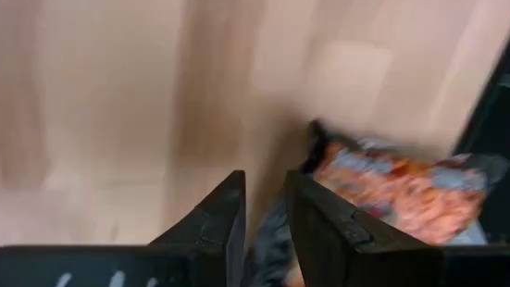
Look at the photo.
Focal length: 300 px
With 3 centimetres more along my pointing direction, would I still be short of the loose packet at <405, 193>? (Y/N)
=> N
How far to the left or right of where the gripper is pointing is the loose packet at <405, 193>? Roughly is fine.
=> Probably 6 centimetres right.
